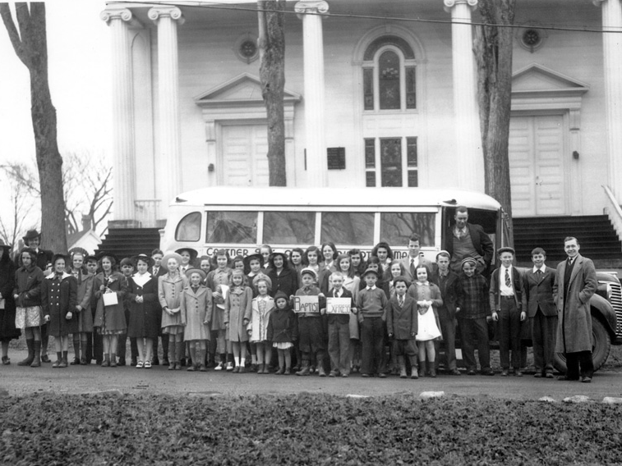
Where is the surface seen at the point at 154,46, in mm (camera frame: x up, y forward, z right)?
(6214, 32251, -5217)

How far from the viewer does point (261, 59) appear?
77.2 ft

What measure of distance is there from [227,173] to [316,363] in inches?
711

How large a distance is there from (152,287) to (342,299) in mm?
3224

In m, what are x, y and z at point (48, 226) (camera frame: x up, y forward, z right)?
(0.16, 22.68, -6.13)

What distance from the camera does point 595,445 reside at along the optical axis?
9188 mm

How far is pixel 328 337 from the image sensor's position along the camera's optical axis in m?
14.7

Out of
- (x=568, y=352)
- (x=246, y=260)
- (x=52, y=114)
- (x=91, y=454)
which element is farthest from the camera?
(x=52, y=114)

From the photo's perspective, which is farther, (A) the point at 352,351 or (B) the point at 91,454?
(A) the point at 352,351

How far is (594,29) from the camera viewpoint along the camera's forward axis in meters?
31.4

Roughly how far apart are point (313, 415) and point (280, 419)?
35cm

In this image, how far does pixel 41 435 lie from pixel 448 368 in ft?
24.3

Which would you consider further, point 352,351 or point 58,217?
point 58,217

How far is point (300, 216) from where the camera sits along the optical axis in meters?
19.6

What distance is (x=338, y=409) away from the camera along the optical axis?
32.8 feet

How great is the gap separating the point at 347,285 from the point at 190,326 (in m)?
2.52

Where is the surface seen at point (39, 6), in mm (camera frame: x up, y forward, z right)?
(5147, 21964, -6143)

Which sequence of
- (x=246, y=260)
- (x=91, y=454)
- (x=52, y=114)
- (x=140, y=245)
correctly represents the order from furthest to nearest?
(x=140, y=245), (x=52, y=114), (x=246, y=260), (x=91, y=454)

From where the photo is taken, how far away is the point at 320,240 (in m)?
19.4

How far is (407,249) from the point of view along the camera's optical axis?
18.8m

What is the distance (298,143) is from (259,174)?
65.0 inches

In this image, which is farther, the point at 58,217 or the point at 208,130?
the point at 208,130

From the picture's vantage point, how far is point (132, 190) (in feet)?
101
